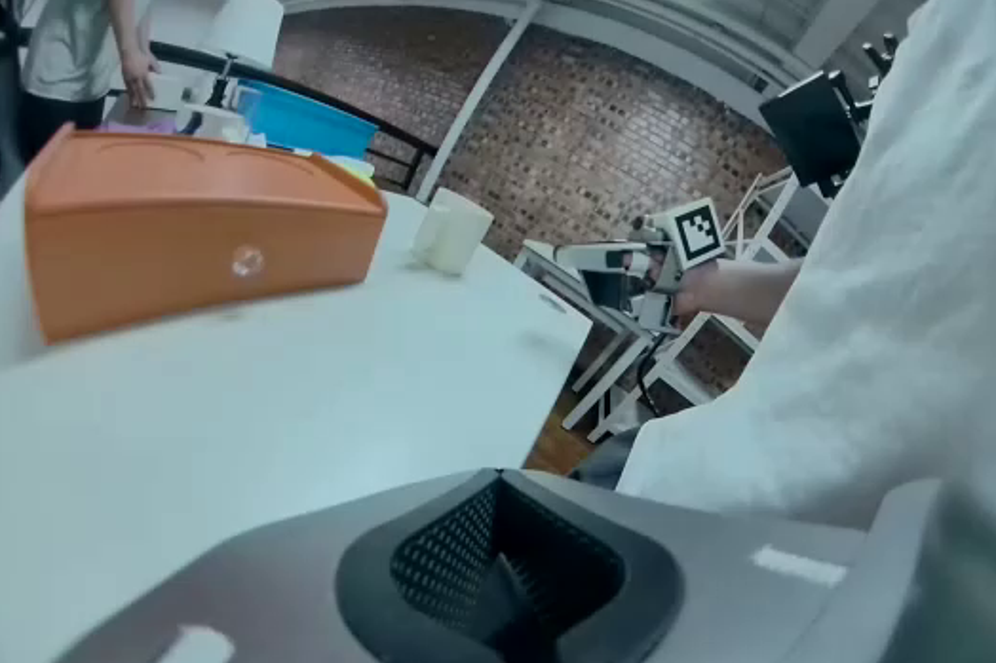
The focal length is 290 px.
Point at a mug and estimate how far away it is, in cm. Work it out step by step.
Pixel: (451, 232)
Edge pixels: (423, 223), (476, 248)
Span in pixels = √((476 - 423)² + (248 - 223)²) = 59 px
Physical span ≈ 8.0 cm
Distance = focal length · physical span / span in pixels = 290 · 8.0 / 59 = 39.3 cm
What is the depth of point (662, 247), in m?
0.289
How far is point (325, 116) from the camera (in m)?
0.631
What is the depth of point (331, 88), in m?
2.354
